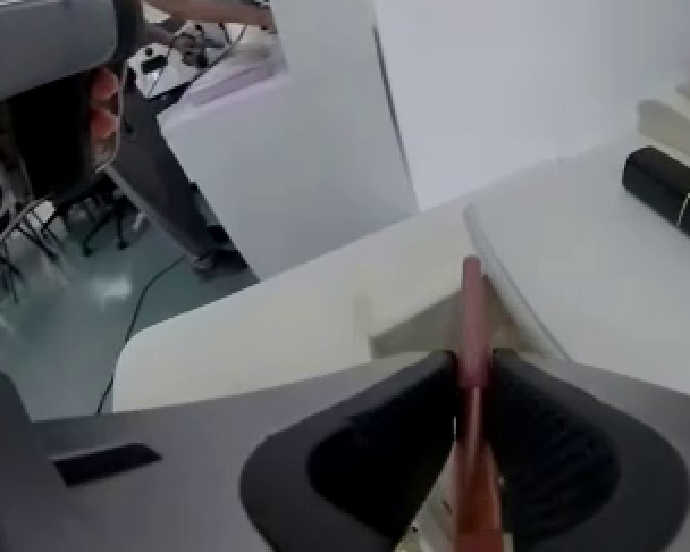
### Depth of the spot at pixel 452,92 from the viewer?
Roughly 496 millimeters from the viewpoint.

### Quick check: how far is the spot at pixel 452,92 from the spot at pixel 289,280?
Around 418 millimeters, point to point.

### depth from camera for the spot at pixel 609,257
Its depth is about 108 millimeters.

### Given 2000 millimeters, is the spot at pixel 332,214 nearer the camera than that?
yes

